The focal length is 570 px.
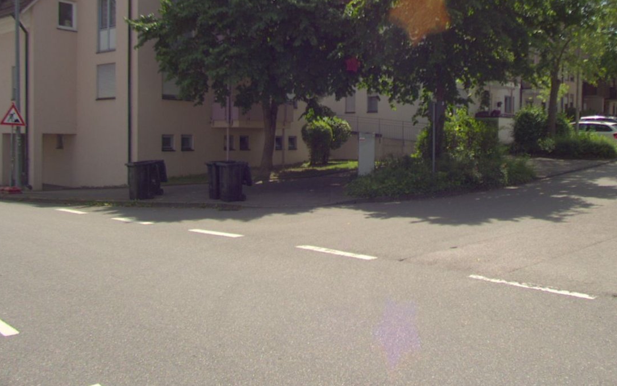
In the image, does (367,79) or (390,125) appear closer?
(367,79)

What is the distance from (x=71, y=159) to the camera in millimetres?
24808

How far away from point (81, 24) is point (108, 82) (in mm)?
3240

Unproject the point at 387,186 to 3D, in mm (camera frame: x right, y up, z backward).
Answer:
(2225, 195, -15763)

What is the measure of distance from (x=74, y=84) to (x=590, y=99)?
4300 cm

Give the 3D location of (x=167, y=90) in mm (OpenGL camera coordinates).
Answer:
(-5504, 3904, -22329)

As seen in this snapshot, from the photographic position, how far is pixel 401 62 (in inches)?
838

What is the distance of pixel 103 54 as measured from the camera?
74.1 feet

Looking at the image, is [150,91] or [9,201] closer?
[9,201]

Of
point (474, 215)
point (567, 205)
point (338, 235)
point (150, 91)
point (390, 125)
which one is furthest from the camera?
point (390, 125)

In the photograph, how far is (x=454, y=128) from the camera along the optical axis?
21576mm

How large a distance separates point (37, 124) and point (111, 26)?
190 inches

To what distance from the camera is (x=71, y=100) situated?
24.3 m

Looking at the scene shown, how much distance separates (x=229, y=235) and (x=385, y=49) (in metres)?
8.35

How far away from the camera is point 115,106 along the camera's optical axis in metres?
22.3

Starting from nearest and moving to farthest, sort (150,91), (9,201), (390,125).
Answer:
(9,201)
(150,91)
(390,125)

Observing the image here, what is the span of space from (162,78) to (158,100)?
904 millimetres

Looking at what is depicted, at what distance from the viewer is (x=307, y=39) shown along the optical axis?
1677 cm

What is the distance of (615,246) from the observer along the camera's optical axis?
844 cm

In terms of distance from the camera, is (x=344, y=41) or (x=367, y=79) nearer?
(x=344, y=41)

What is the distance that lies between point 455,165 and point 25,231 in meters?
11.5

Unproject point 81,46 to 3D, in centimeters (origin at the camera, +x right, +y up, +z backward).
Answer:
(-939, 594, -2377)

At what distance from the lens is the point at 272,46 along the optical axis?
1979 centimetres
